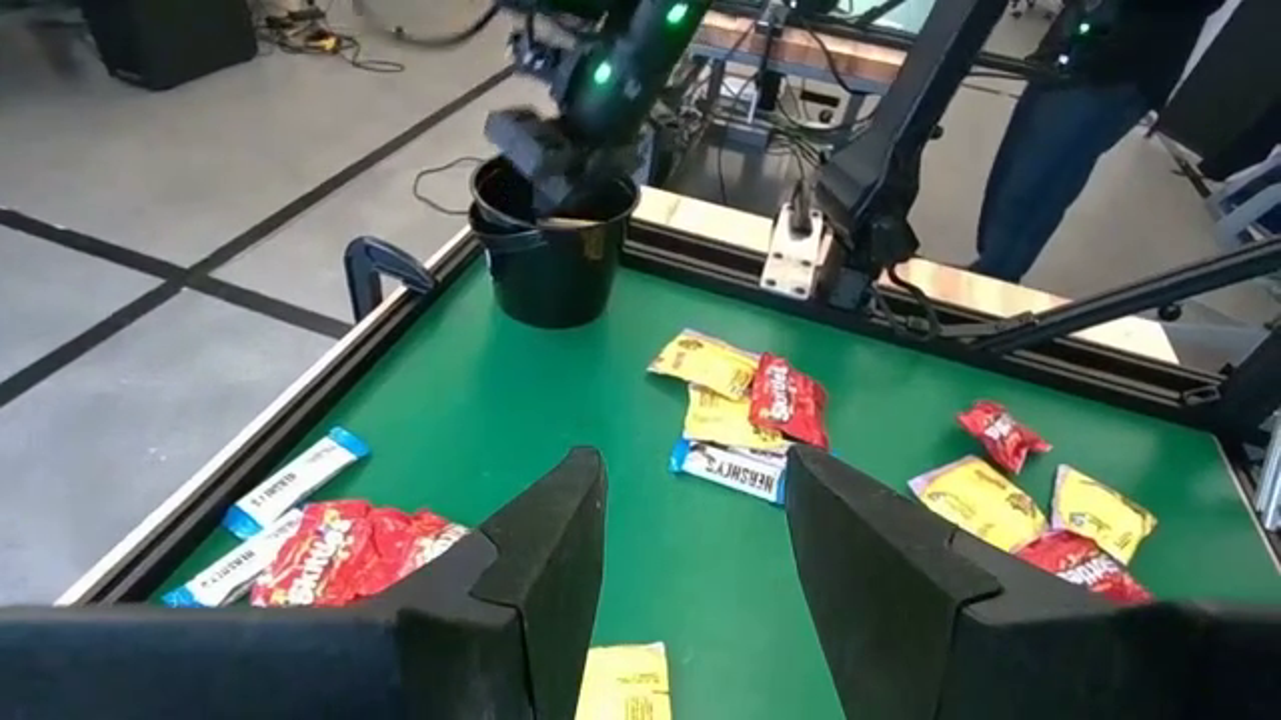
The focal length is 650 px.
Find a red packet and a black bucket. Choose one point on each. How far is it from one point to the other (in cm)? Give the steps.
Red packet: pixel (789, 399), depth ≈ 53.9 cm
Black bucket: pixel (553, 257), depth ≈ 52.9 cm
Gap in the image plane ≈ 22.7 cm
Depth gap = 53.9 − 52.9 = 1.0 cm
Distance = √(gap in the image plane² + depth gap²) = √(22.7² + 1.0²) = 22.7 cm
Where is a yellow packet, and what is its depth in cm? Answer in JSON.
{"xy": [963, 491], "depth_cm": 50.2}
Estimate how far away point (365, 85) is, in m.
3.157
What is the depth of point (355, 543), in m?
0.399
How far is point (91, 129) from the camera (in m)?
2.542
